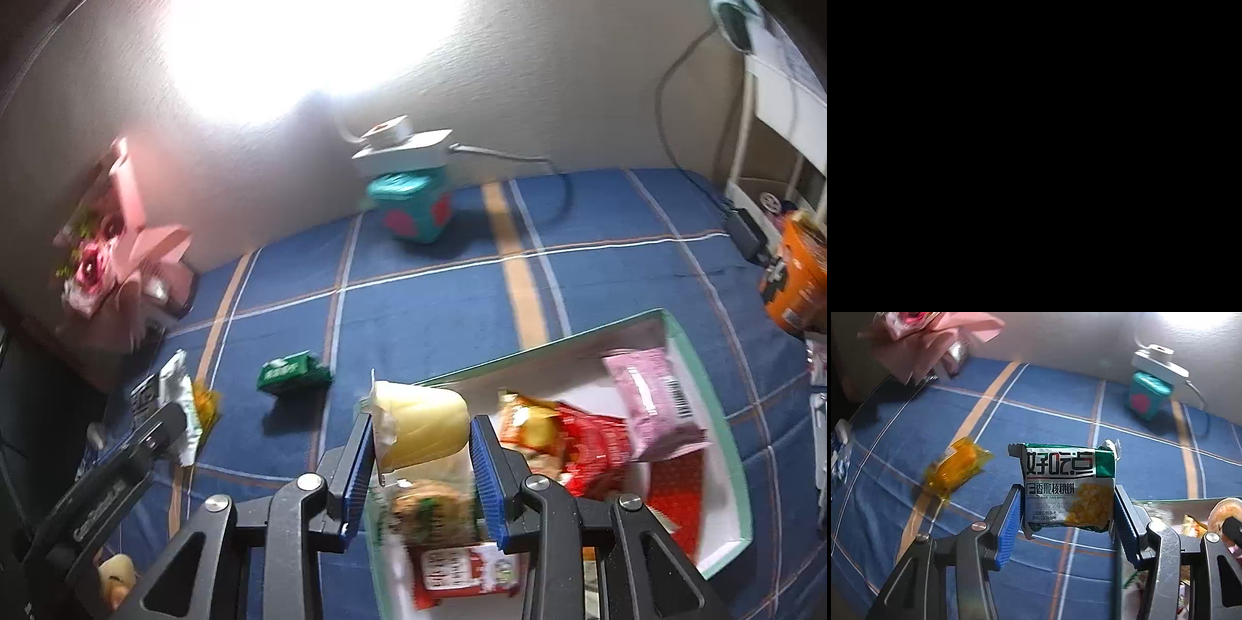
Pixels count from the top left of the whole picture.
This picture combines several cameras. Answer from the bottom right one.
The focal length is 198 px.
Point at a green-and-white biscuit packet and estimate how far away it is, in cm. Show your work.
Location: (1068, 485)
Opposite edges: (1025, 490), (1115, 487)
Size in the image = sqrt((1115 - 1025)^2 + (490 - 487)^2) = 90 px
Actual size: about 5.2 cm
Distance = focal length * actual size / size in the image = 198 * 5.2 / 90 = 11.4 cm
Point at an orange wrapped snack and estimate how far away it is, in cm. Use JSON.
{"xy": [955, 471], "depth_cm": 24.6}
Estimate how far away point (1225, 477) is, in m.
0.334
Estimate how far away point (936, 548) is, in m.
0.059
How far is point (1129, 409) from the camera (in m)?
0.419
